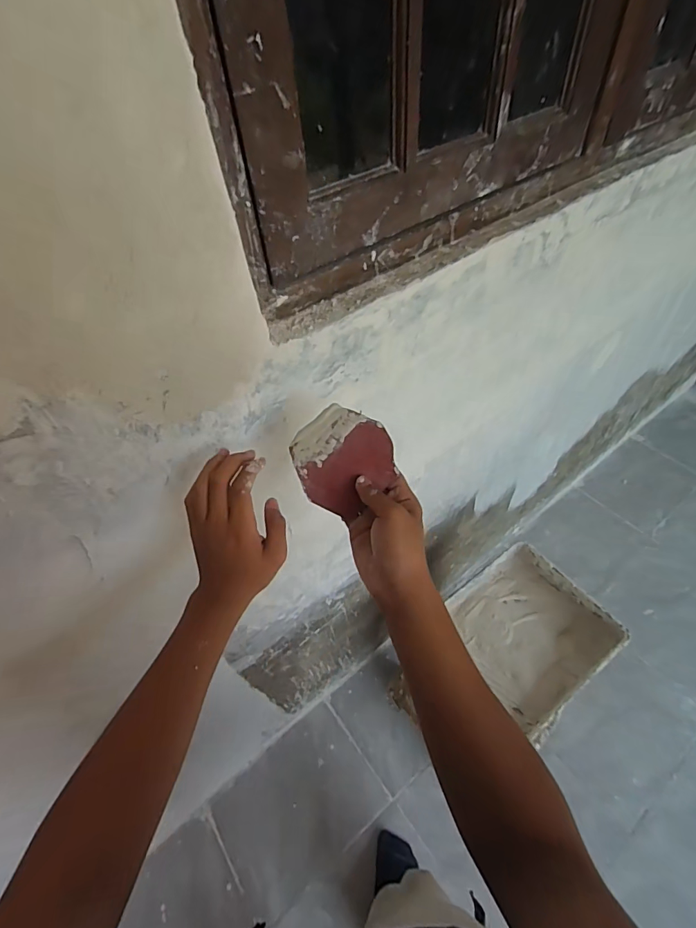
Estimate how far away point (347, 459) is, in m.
0.435
